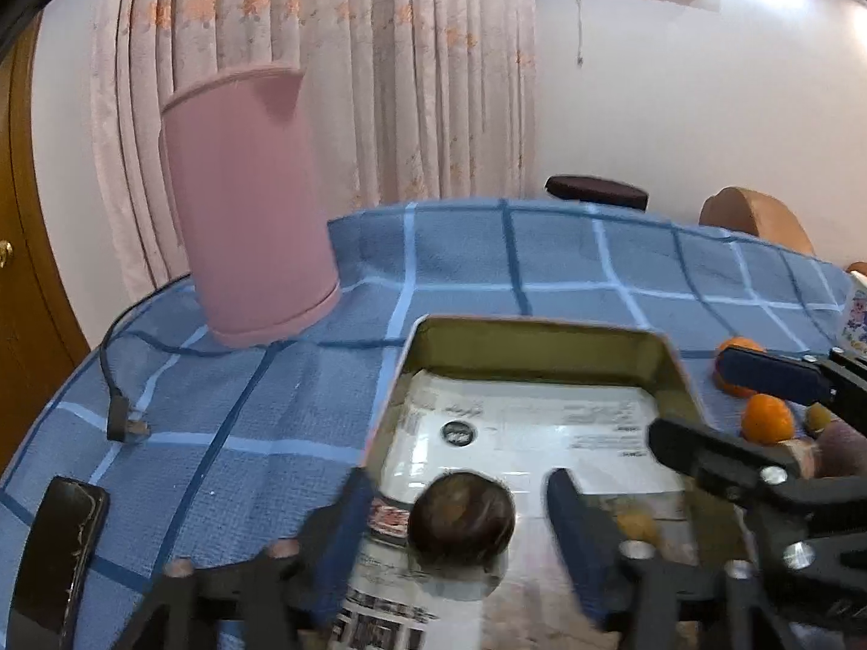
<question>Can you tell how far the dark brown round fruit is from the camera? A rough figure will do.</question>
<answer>5 inches</answer>
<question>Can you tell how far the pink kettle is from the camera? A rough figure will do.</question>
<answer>9 inches</answer>
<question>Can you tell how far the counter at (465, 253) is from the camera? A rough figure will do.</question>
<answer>14 inches</answer>
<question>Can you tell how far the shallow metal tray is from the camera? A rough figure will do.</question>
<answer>8 inches</answer>
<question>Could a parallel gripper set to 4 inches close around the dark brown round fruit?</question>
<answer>yes</answer>
